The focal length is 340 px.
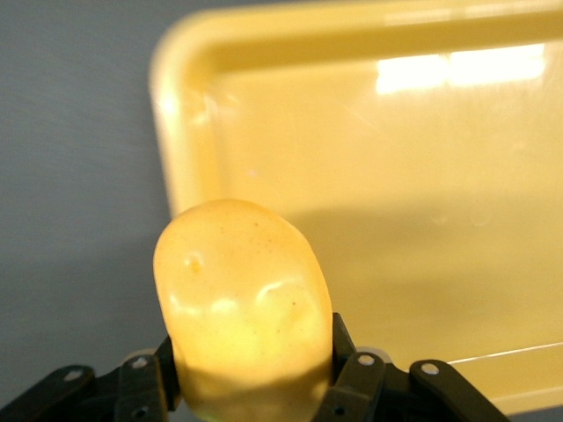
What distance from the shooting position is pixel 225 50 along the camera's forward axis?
0.19 m

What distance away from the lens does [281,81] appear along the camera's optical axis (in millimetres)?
209

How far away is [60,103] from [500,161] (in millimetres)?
283

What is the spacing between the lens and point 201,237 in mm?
120

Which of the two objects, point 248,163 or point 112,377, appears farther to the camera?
point 248,163

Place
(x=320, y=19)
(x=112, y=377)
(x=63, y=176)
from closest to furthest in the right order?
(x=112, y=377) < (x=320, y=19) < (x=63, y=176)

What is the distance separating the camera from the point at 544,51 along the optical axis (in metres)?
0.22

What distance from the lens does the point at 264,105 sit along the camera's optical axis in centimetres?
21.0

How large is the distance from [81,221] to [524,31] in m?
0.30

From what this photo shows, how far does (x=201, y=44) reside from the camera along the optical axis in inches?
7.13

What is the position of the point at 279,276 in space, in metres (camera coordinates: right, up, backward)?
(-0.002, -0.022, -0.119)

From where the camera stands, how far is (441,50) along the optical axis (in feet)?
0.70

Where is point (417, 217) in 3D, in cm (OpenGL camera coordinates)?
(8.9, -0.2, -22.8)

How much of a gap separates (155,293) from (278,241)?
136 millimetres

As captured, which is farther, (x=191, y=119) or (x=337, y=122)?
(x=337, y=122)

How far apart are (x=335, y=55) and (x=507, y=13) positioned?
0.330 ft

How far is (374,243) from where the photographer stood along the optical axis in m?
0.23

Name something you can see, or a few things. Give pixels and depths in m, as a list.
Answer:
- glossy yellow-orange potato (242, 299): 0.115 m
